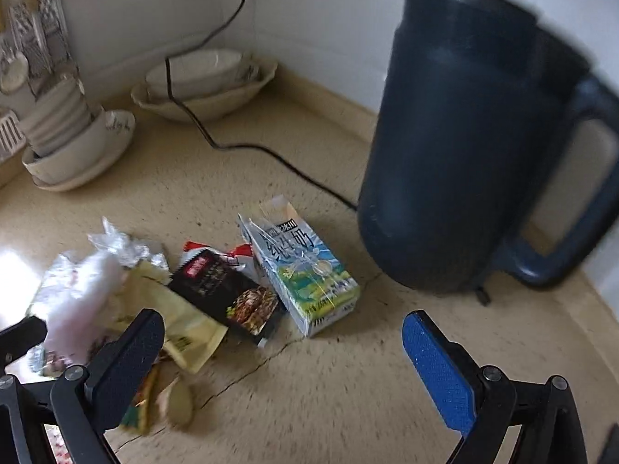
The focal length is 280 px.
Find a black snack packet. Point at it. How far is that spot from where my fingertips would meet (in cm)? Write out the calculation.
Where the fingertips would meet: pixel (283, 314), depth ≈ 12.9 cm
Black snack packet: pixel (250, 308), depth ≈ 22.1 cm
Forward = object depth − fingertip depth = 22.1 − 12.9 = 9.2 cm
Right of the fingertips ≈ -2.6 cm
Down from the fingertips ≈ 2.1 cm
Distance = √(forward² + right² + down²) = √(9.2² + (-2.6)² + 2.1²) = 9.8 cm
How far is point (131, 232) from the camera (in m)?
0.291
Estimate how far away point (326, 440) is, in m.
0.166
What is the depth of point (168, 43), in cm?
45.2
